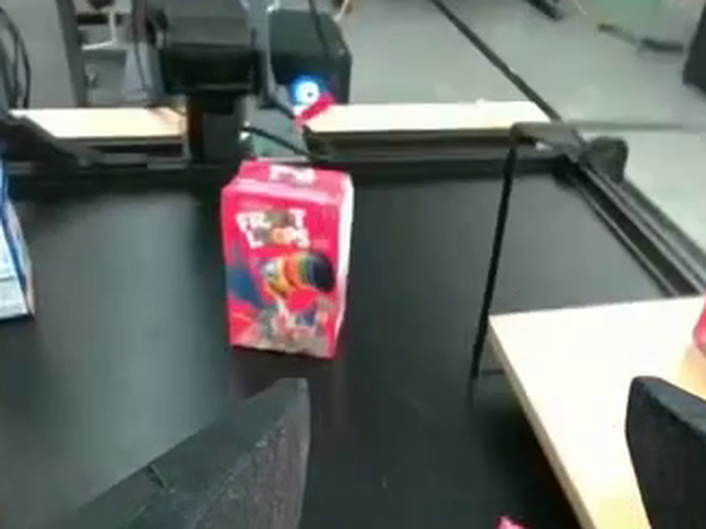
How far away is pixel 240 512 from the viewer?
75 mm

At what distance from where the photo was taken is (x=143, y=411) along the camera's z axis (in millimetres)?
442

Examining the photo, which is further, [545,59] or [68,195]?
[545,59]

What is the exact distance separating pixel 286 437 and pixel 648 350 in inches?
15.87

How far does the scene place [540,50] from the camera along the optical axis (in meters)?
3.734

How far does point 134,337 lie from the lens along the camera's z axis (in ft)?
1.634

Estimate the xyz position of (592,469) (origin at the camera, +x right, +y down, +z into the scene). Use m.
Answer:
(0.126, 0.108, 0.356)

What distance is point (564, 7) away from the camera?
4423 mm

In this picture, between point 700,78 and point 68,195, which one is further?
point 700,78

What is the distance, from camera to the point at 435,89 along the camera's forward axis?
326.0cm

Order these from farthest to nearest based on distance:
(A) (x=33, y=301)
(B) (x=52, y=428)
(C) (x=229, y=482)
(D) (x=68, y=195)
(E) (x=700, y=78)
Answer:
(E) (x=700, y=78)
(D) (x=68, y=195)
(A) (x=33, y=301)
(B) (x=52, y=428)
(C) (x=229, y=482)

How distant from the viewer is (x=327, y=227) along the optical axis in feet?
1.419

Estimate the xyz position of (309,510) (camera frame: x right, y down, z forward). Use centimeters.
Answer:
(-2.3, 13.5, 38.4)

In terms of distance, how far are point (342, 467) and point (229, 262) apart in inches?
5.82

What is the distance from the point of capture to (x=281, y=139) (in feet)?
2.286

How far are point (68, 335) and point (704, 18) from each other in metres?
3.670

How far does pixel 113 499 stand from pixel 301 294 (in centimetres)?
39.1

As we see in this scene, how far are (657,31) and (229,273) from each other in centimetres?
431.8

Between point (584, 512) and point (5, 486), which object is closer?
point (584, 512)

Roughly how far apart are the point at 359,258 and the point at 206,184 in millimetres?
181

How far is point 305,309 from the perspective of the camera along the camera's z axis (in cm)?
46.7

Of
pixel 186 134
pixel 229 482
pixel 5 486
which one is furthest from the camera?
pixel 186 134

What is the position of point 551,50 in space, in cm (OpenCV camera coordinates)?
(107.1, -114.7, 374.5)
